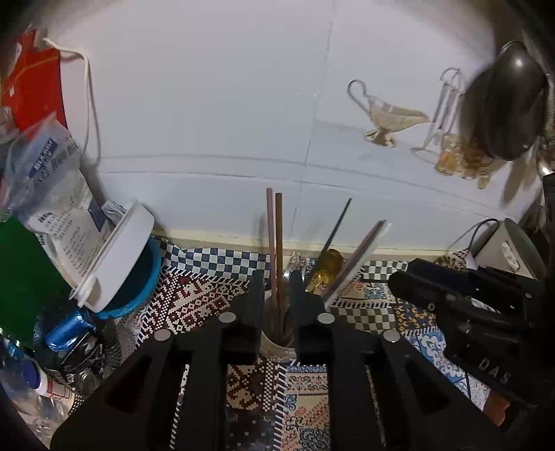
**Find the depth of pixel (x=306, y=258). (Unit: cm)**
Approximately 39.2cm

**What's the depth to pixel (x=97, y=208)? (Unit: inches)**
Approximately 9.2in

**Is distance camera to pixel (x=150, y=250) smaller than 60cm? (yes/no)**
Yes

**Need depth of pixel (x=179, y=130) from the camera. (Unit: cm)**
Approximately 24.5cm

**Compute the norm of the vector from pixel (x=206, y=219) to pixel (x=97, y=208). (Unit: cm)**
Approximately 19.0cm

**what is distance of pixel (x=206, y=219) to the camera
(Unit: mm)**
Approximately 355mm

